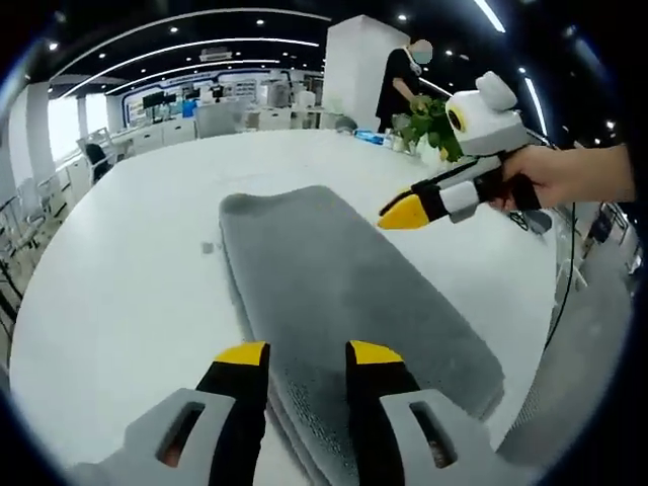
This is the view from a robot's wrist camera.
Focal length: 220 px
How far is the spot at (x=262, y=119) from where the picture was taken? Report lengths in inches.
approximately 89.6 inches
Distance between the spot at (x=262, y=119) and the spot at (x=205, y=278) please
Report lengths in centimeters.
approximately 267.4 centimeters
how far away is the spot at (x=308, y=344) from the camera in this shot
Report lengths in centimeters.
approximately 14.3 centimeters
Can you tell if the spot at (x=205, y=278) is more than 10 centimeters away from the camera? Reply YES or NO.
YES
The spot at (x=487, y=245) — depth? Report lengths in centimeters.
approximately 30.7 centimeters
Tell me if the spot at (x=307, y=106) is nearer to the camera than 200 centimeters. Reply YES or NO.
NO
